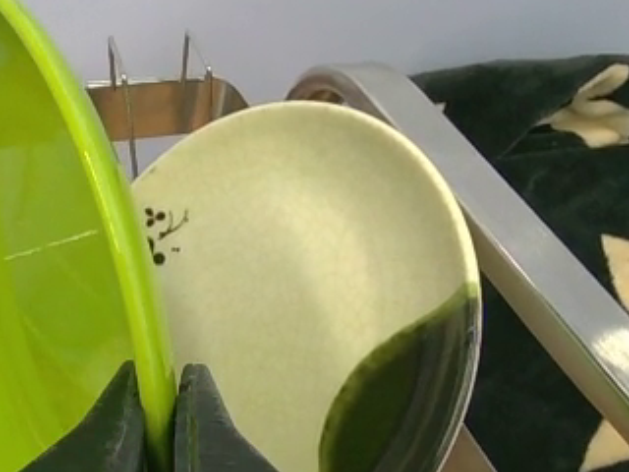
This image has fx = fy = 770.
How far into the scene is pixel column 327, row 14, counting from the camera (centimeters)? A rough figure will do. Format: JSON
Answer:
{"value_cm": 43}
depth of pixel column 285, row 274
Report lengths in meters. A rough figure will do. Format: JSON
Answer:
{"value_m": 0.23}
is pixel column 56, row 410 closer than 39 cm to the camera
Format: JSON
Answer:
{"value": true}
